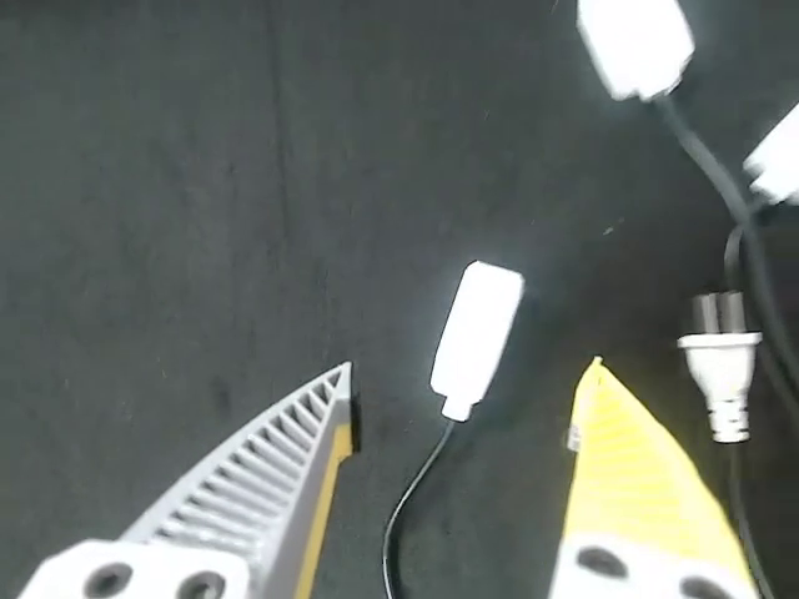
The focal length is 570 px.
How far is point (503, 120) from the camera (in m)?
0.25
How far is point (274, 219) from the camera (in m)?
0.26
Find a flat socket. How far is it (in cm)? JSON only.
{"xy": [478, 330], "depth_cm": 19.9}
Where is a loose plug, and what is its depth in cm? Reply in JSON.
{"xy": [722, 361], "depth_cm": 20.3}
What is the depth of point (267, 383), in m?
0.24
